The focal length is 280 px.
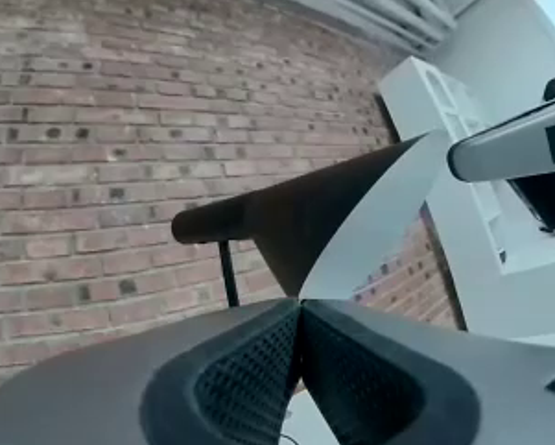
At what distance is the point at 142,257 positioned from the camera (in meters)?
0.683

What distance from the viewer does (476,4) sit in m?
1.576

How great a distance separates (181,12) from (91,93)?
551 millimetres

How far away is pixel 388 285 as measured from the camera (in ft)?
3.553

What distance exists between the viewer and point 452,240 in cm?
121.0

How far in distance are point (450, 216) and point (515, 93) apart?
1445 mm

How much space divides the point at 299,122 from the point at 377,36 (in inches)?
56.73

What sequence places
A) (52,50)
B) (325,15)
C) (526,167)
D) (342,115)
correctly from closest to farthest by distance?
(526,167)
(52,50)
(342,115)
(325,15)

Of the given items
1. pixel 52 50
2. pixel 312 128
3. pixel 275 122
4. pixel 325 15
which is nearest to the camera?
pixel 52 50

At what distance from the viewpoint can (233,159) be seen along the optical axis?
879mm

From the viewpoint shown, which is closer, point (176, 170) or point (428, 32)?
point (176, 170)

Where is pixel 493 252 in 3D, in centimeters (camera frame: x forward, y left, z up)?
(104.8, -94.2, -16.8)

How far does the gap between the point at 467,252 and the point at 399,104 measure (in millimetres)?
828

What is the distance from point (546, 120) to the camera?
0.095 meters

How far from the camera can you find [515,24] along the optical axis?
55.08 inches

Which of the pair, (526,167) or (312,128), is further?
(312,128)

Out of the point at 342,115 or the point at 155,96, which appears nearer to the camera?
the point at 155,96

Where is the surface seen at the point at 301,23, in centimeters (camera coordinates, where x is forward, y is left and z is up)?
(130.0, -12.4, 111.1)

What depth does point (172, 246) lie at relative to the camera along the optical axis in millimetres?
726

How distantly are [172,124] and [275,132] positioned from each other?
0.380 metres

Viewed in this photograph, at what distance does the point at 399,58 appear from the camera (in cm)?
186.0

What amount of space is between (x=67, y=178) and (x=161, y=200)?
9.91 inches

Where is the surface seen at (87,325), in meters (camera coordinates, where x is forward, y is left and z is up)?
(0.582, 0.434, -0.252)
